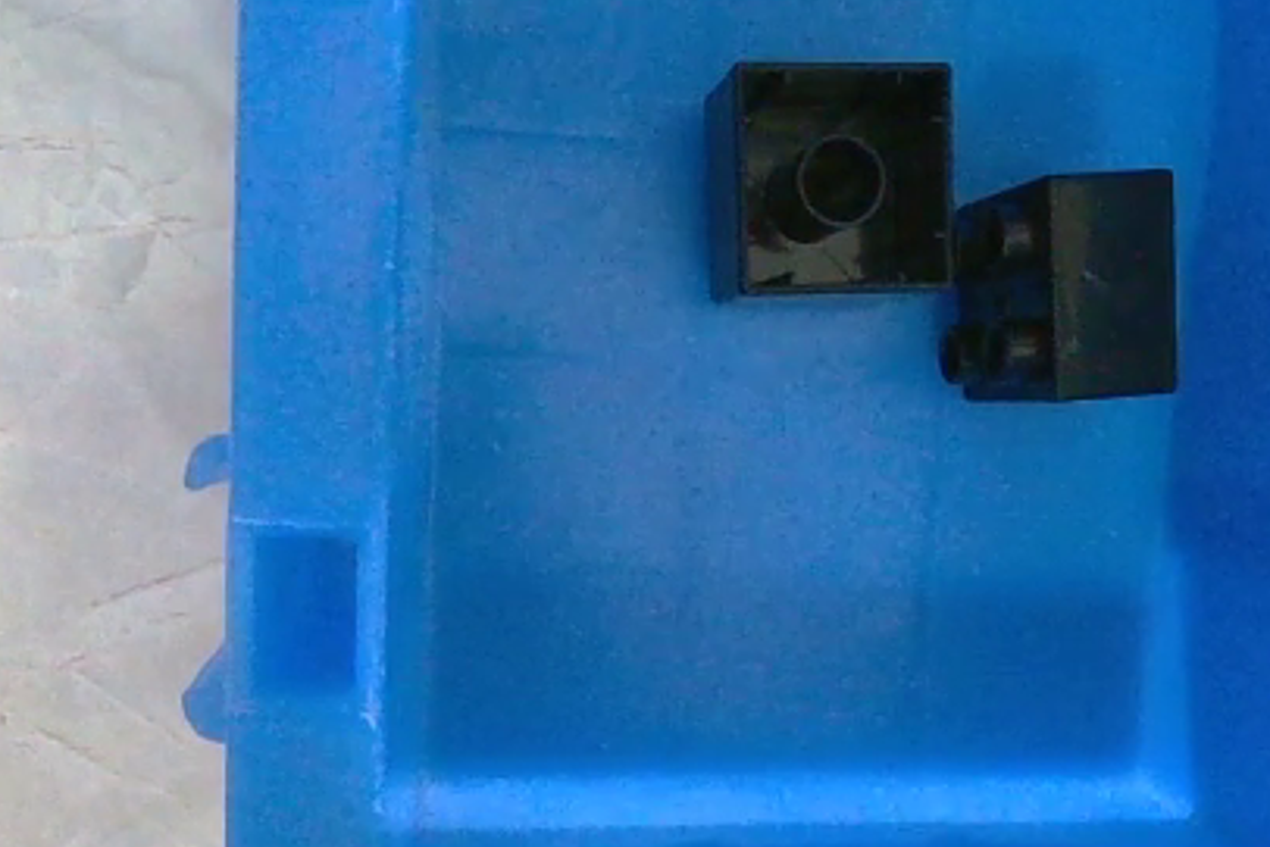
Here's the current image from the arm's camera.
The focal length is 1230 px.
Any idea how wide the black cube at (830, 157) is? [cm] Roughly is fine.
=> It measures about 3 cm.
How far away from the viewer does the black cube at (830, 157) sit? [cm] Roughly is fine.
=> 17 cm, roughly.
